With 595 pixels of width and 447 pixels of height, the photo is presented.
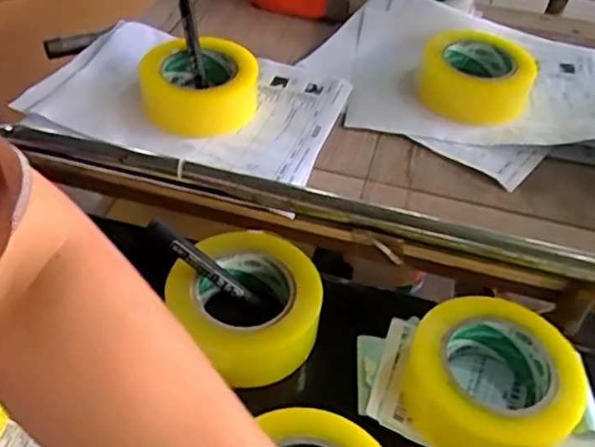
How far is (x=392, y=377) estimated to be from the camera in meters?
0.52

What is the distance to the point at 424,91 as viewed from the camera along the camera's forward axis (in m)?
0.73

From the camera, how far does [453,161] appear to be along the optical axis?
2.109 ft

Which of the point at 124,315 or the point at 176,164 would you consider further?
the point at 176,164

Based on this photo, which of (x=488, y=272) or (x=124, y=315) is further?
(x=488, y=272)

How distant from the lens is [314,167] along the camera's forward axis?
2.077 ft

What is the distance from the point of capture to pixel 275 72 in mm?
701

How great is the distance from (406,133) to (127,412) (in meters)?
0.47

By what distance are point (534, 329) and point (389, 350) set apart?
11.4cm

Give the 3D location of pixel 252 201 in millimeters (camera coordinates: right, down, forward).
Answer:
(-39, -20, 562)

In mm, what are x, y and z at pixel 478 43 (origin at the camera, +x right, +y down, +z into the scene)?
(196, -195, 701)

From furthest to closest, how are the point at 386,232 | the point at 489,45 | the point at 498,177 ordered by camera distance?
the point at 489,45 > the point at 498,177 > the point at 386,232

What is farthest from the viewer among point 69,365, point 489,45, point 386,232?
point 489,45

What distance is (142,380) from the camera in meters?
0.28

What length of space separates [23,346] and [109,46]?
516 millimetres

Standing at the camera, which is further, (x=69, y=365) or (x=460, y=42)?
(x=460, y=42)

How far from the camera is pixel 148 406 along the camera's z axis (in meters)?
0.28

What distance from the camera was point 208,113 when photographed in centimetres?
61.8

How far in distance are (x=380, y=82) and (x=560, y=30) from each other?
0.947 ft

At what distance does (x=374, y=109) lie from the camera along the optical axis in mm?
690

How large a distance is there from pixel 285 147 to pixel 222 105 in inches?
2.98

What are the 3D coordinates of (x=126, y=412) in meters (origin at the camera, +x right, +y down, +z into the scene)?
(-0.074, 0.082, 0.281)

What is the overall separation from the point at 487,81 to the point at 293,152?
0.713 ft
